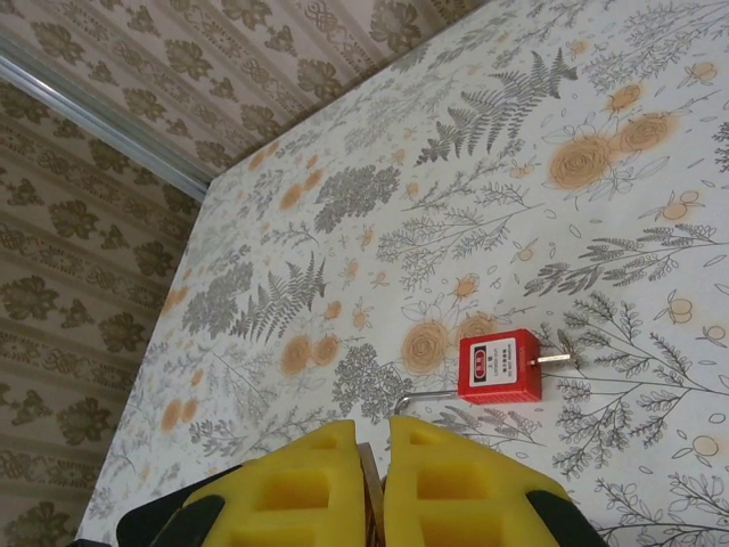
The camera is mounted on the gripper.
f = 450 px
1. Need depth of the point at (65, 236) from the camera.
0.688 meters.
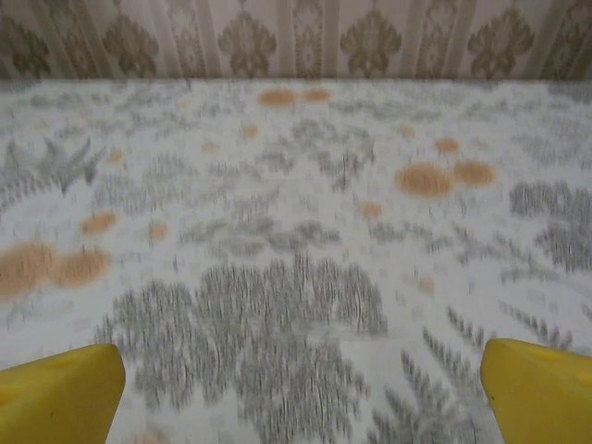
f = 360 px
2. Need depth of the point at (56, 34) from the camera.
0.427 meters.
